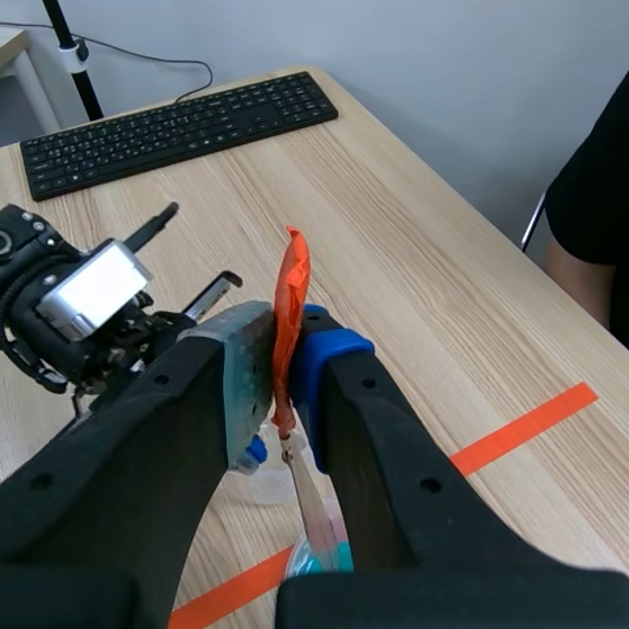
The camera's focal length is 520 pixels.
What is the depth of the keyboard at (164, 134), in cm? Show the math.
Physical size ≈ 41.6 cm
Edge pixels: (26, 172), (322, 92)
Size in pixels = √((322 − 26)² + (172 − 92)²) = 307 px
Distance = focal length × physical size ÷ size in pixels = 520 × 41.6 ÷ 307 = 70.5 cm
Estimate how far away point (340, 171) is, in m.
0.666
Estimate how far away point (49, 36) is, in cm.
91.2
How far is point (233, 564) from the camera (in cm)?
38.1
